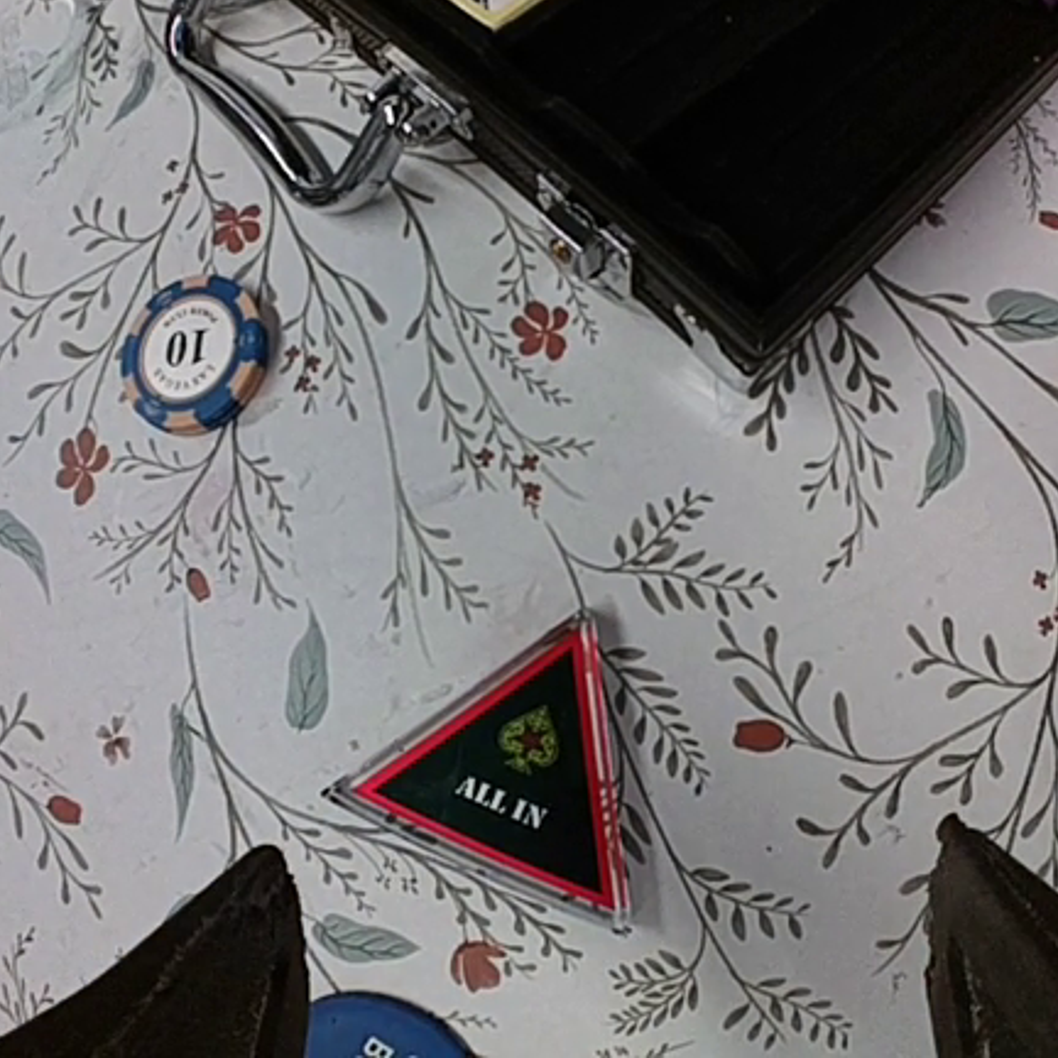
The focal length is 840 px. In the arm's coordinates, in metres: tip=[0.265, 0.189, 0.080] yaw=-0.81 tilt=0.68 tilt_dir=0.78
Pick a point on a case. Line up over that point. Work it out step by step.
Case: at (775, 155)
Going straight down, the gripper lands at: (619, 801)
Gap right in the picture: about 0.038 m
Gap up in the picture: about 0.137 m
Picture right, in the arm's axes = (cos(yaw), sin(yaw)) = (cos(-0.81), sin(-0.81)) = (0.689, -0.724)
Picture up, in the arm's axes = (-sin(yaw), cos(yaw)) = (0.724, 0.689)
Move = gap right * picture right + gap up * picture up = 0.038 * (0.689, -0.724) + 0.137 * (0.724, 0.689) = (0.125, 0.067) m
Goal = tip + move = (0.265, 0.189) + (0.125, 0.067) = (0.390, 0.256) m
Length of the move = sqrt(0.125^2 + 0.067^2) = 0.142 m
Lined up before moving (within 0.02 m)? 0.142 >= 0.02, so no
